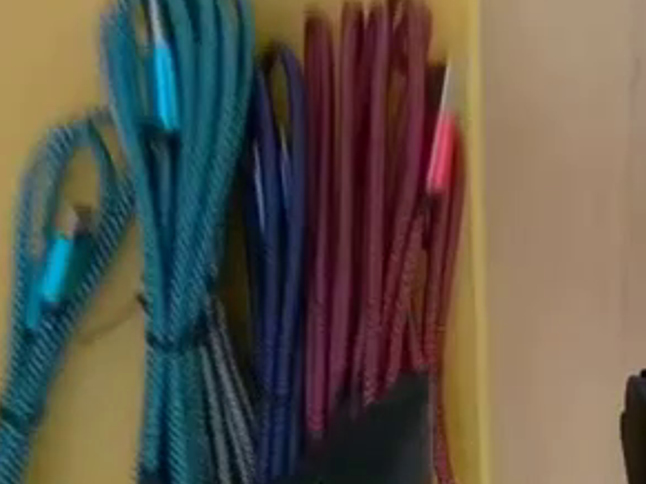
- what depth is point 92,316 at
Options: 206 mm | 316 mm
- 206 mm
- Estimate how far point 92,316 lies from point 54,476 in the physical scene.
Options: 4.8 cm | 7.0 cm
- 4.8 cm
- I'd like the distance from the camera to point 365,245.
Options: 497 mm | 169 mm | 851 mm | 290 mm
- 169 mm
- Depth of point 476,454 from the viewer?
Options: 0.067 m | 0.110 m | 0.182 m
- 0.182 m
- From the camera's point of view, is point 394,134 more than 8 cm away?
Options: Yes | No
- Yes
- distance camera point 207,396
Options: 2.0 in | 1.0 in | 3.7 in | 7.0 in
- 7.0 in
